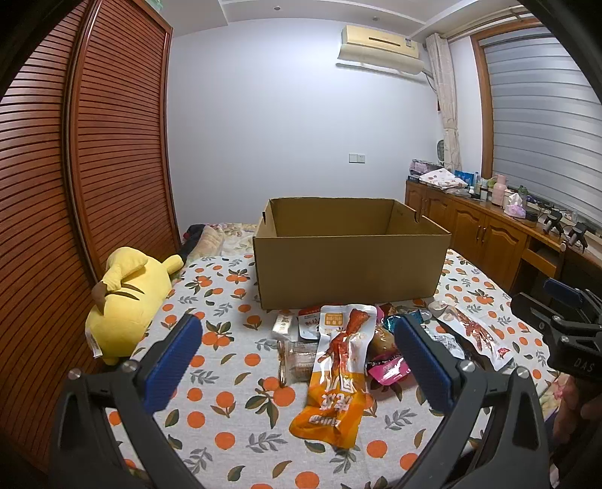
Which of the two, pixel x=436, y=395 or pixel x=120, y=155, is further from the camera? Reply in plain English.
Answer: Measured from the camera, the farther of pixel x=436, y=395 and pixel x=120, y=155 is pixel x=120, y=155.
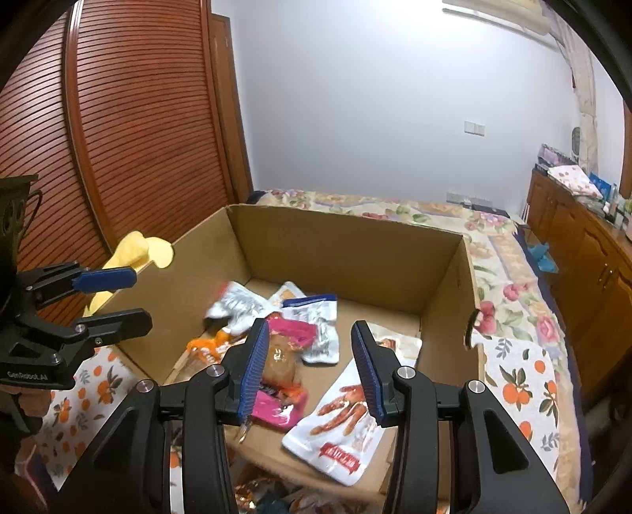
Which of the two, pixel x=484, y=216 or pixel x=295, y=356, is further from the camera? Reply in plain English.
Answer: Measured from the camera, the farther of pixel x=484, y=216 and pixel x=295, y=356 is pixel x=484, y=216.
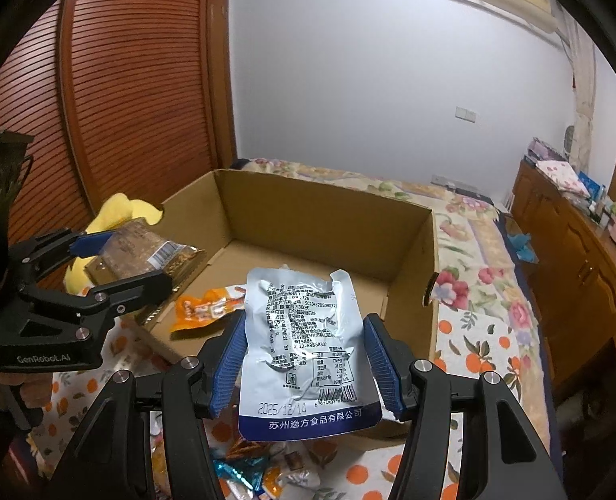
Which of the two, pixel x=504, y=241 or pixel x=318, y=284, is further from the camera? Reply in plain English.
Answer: Measured from the camera, the farther of pixel x=504, y=241 and pixel x=318, y=284 is pixel x=504, y=241.
